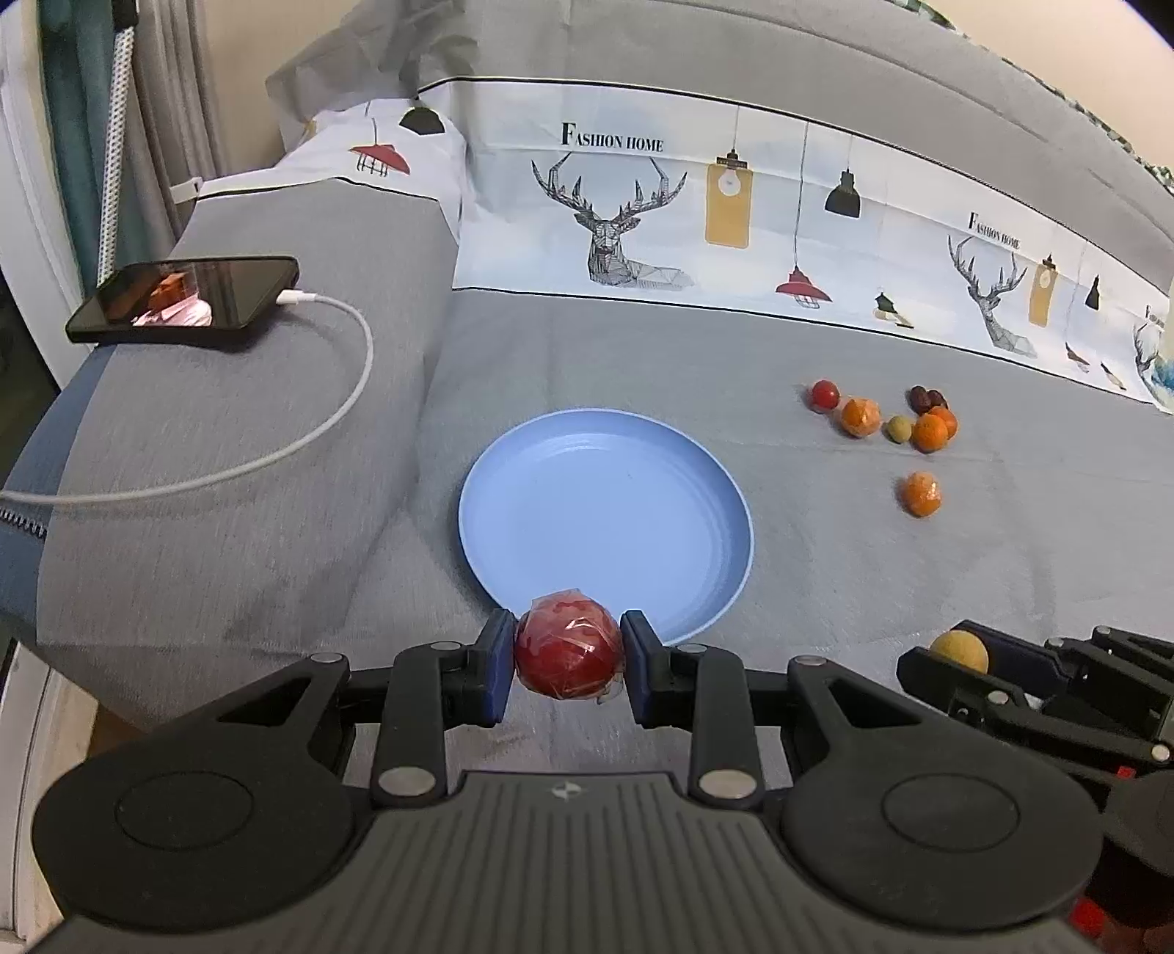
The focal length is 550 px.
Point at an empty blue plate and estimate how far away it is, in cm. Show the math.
Location: (610, 506)
Endpoints: (461, 492), (753, 546)
Span in the image = √((753 - 461)² + (546 - 492)²) = 297 px
Actual span ≈ 20.4 cm
Depth = focal length · actual span / span in the image = 550 · 20.4 / 297 = 37.8 cm
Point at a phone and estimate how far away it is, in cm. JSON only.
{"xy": [183, 299], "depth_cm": 24.7}
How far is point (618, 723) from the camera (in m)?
0.30
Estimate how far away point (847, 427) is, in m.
0.47
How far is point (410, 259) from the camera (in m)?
0.38
